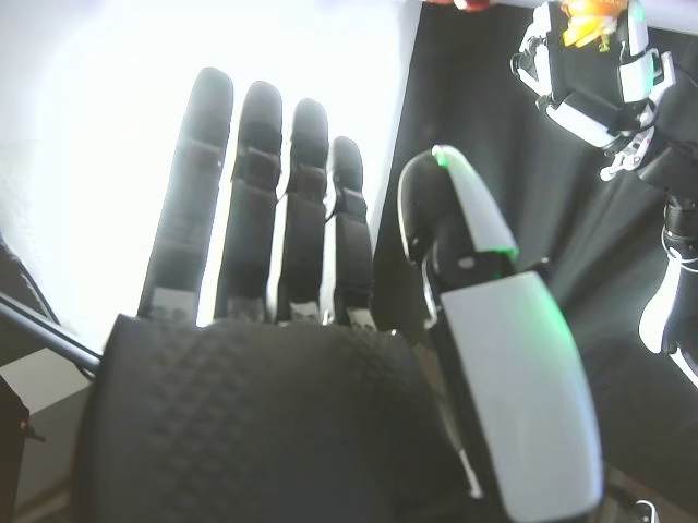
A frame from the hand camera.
Q: What depth would a depth sensor at the camera report for the spot at (593, 374) (millimeters)?
A: approx. 1071 millimeters
Q: Say which is nearer to the lens: the spot at (610, 256) or the spot at (19, 227).
A: the spot at (19, 227)
Q: Next, the distance between the spot at (593, 374) and the spot at (617, 199). (Unit: millimeters)
A: approx. 528 millimeters
